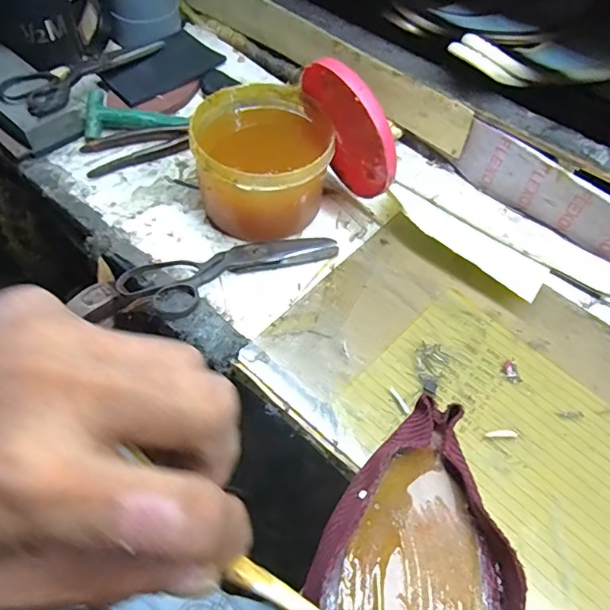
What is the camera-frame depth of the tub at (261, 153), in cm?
43.8
